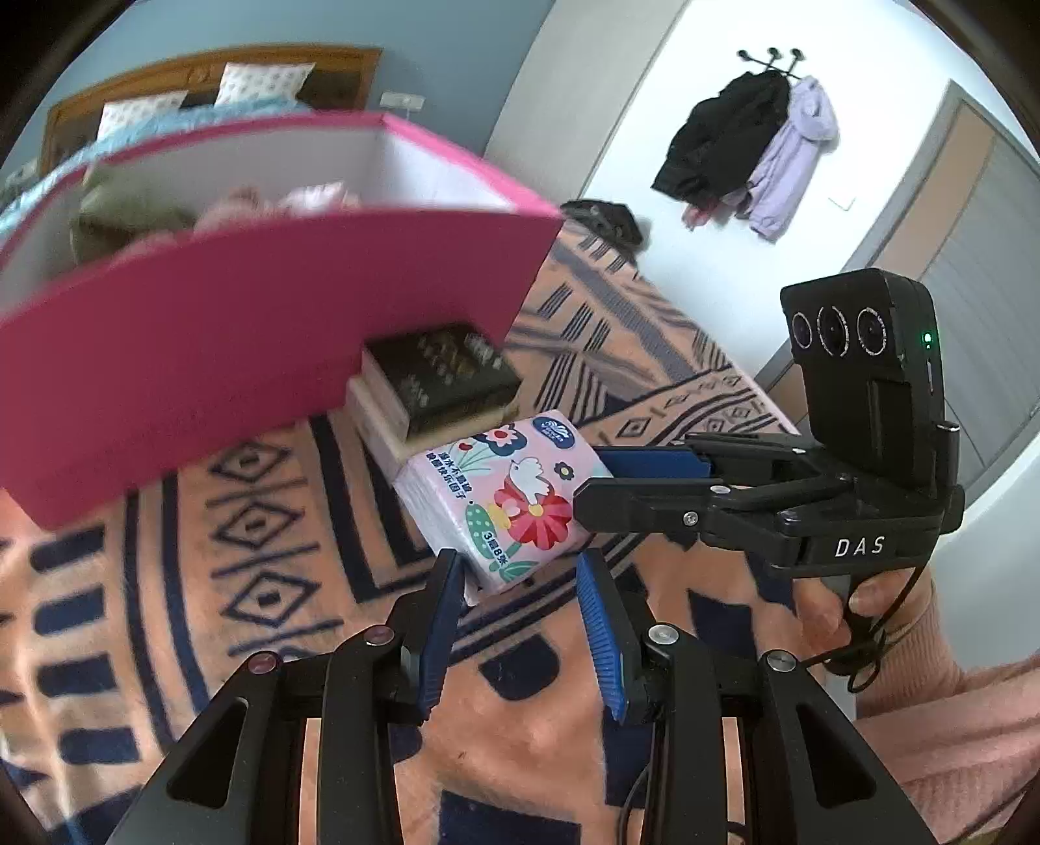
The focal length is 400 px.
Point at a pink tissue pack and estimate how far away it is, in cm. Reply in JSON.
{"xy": [493, 497], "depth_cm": 13.0}
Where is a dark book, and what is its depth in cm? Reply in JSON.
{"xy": [428, 379], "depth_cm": 16.2}
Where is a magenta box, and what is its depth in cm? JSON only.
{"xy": [244, 338], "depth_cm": 11.6}
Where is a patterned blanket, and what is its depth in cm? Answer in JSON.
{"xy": [283, 544], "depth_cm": 13.9}
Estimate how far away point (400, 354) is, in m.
0.17
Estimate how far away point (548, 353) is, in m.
0.28
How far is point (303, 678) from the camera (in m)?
0.07
